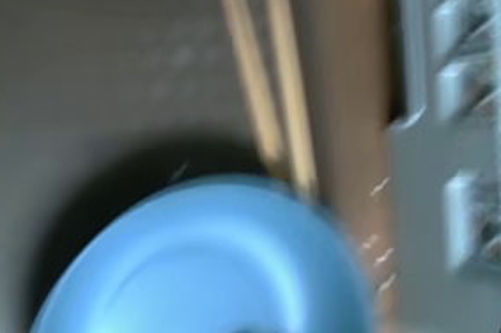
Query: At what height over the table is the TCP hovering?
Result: 24.6 centimeters
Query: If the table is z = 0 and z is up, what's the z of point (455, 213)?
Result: 6.1 centimeters
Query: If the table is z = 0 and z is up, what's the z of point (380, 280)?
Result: 0.0 centimeters
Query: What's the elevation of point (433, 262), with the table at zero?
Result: 3.9 centimeters
